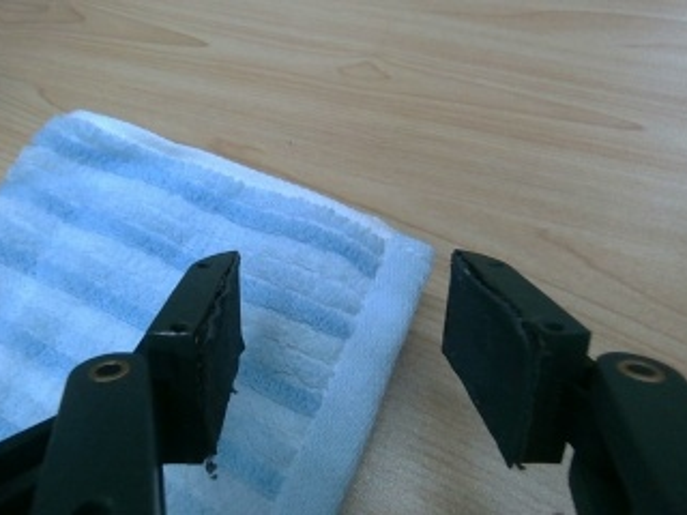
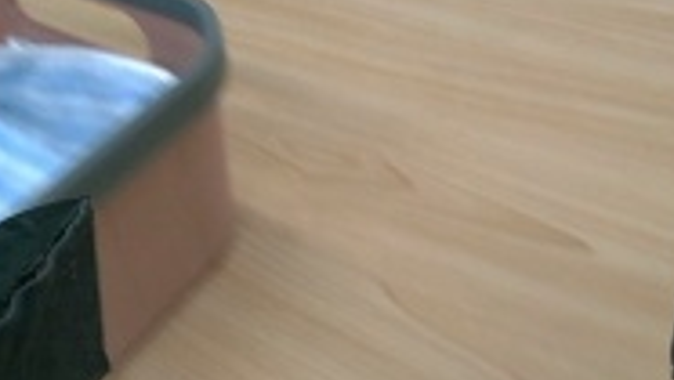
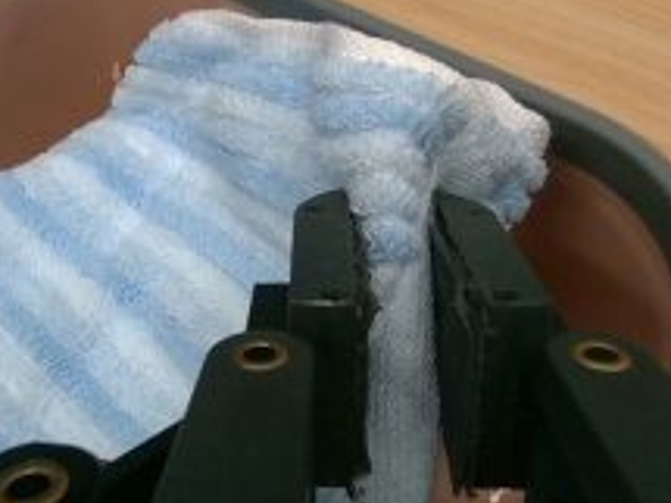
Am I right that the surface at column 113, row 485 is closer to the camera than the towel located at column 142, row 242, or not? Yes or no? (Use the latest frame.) Yes.
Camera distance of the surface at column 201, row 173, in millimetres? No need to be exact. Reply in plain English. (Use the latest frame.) 146 millimetres.
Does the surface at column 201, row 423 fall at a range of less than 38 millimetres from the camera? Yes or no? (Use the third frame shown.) No.
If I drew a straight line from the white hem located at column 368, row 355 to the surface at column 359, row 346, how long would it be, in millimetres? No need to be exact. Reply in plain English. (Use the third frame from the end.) About 3 millimetres.
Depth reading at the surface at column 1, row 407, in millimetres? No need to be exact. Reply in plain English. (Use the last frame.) Depth: 114 millimetres.
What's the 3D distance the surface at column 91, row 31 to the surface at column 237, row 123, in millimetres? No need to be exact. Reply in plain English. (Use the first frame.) Around 104 millimetres, point to point.
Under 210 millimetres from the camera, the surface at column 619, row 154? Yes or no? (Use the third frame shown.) Yes.
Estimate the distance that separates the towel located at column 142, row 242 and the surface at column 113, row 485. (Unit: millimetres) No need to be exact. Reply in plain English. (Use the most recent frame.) They're about 80 millimetres apart.
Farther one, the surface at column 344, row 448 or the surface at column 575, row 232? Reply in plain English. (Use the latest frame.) The surface at column 575, row 232 is the farther one.
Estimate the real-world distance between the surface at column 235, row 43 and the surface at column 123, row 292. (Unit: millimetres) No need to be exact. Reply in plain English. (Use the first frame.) Just about 135 millimetres.
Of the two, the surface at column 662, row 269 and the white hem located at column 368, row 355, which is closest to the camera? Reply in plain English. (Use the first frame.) That would be the white hem located at column 368, row 355.
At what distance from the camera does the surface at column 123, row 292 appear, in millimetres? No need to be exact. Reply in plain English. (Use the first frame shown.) The surface at column 123, row 292 sits about 115 millimetres away.
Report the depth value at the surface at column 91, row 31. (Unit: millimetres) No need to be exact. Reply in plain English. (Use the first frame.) Roughly 211 millimetres from the viewpoint.
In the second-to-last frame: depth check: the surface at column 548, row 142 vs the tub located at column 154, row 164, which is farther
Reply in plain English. the surface at column 548, row 142
